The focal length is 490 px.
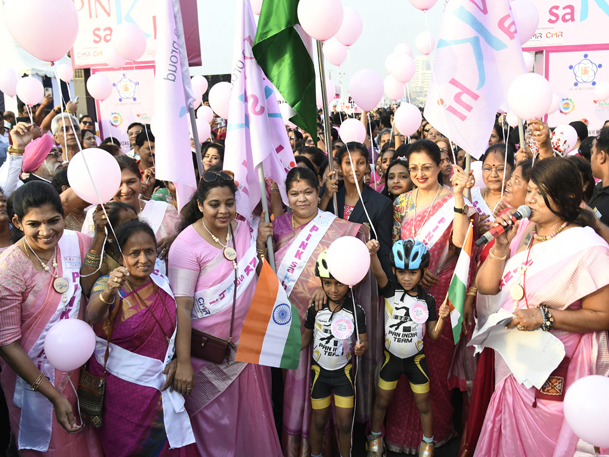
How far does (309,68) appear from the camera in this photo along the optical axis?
3.37 meters

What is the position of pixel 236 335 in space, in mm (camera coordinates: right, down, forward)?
(-411, 649, 2988)

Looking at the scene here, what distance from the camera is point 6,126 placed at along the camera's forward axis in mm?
9276

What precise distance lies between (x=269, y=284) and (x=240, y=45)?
1.68m

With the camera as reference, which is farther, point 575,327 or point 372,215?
point 372,215

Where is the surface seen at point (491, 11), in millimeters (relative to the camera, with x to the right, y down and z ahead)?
(1180, -1369, 3107)

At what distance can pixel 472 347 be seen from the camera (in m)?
3.42

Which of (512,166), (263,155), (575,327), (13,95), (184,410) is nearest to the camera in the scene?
(575,327)

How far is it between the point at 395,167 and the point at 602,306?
1963mm

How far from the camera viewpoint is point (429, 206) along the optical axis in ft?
11.2

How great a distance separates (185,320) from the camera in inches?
111

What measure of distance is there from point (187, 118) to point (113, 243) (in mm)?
1185

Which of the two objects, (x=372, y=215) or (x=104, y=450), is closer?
(x=104, y=450)

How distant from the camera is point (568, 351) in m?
2.41

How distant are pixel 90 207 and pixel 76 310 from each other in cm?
108

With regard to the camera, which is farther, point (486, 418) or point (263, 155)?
point (263, 155)

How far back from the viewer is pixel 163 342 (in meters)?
2.73

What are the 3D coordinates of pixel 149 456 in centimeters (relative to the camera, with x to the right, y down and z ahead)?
(-84, 122, 266)

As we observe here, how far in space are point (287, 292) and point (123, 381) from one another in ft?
3.58

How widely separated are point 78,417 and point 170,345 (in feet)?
1.90

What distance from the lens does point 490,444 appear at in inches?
103

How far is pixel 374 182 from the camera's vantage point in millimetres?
4950

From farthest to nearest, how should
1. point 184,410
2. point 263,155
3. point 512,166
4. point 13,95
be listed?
point 13,95
point 512,166
point 263,155
point 184,410
